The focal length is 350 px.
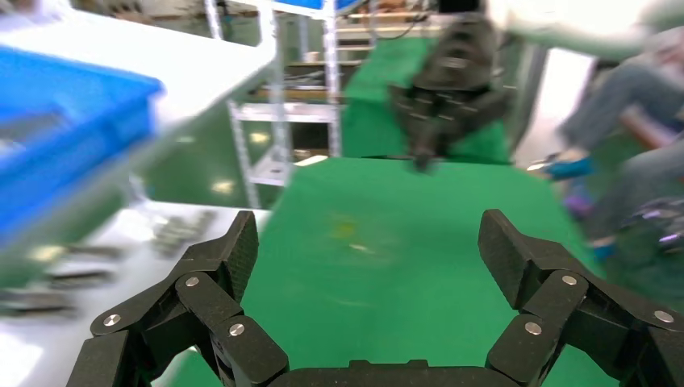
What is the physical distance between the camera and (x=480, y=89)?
28.9 centimetres

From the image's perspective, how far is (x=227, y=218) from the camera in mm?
777

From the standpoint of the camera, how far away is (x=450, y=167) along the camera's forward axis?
0.704 m

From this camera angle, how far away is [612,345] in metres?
0.097
